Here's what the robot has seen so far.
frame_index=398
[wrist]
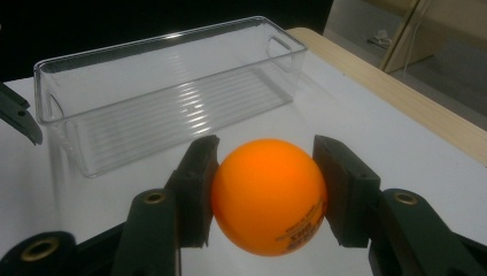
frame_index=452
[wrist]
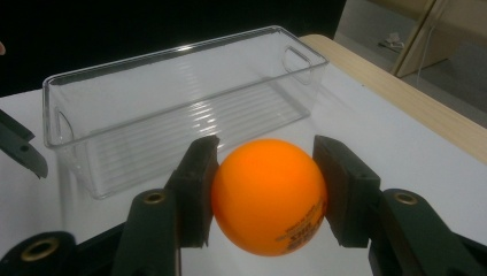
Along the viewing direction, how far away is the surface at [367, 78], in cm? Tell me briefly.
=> Approximately 40.6 centimeters.
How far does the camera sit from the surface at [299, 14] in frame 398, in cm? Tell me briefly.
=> The depth is 129.7 centimeters.
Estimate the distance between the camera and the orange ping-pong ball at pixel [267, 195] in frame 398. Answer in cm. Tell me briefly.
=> Maybe 7.4 centimeters.
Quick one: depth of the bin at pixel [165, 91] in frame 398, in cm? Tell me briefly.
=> 21.7 centimeters from the camera.
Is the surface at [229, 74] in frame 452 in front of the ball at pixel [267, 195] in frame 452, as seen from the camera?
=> No
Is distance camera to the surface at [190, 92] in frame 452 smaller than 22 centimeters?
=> No
